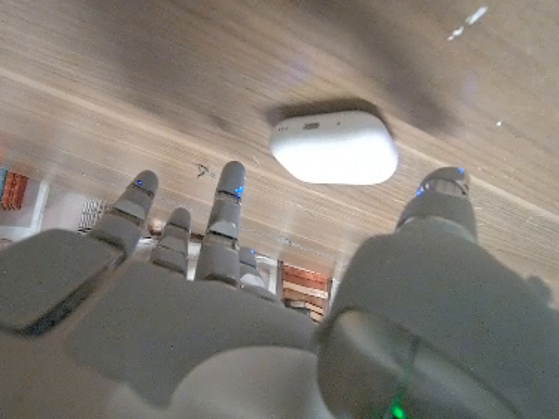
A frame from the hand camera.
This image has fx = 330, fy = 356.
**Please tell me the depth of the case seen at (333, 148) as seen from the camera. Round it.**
Around 15 centimetres

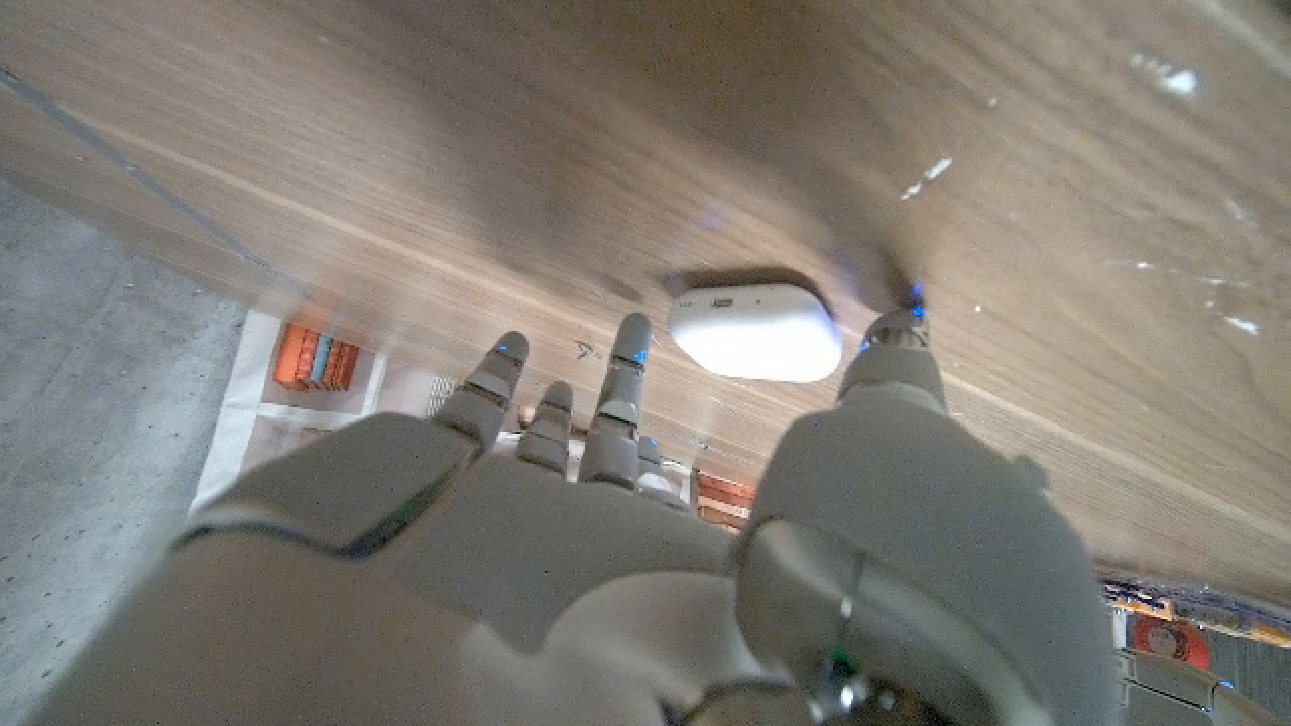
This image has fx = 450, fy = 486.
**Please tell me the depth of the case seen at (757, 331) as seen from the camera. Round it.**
Around 15 centimetres

